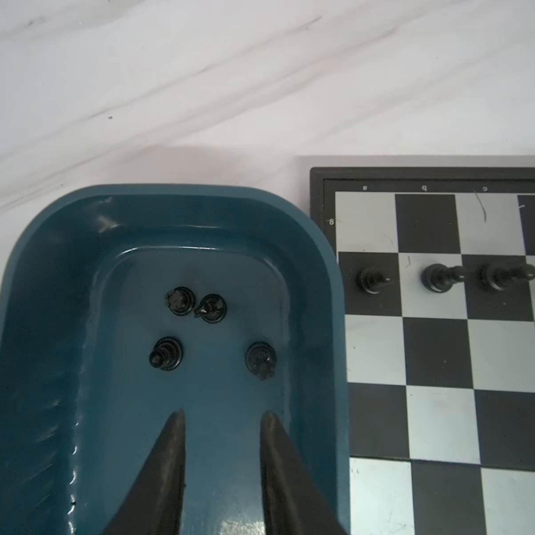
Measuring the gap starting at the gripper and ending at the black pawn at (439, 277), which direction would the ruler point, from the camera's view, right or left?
right
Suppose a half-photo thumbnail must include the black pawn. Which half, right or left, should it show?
right
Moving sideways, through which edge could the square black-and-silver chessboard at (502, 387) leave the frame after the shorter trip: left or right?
right
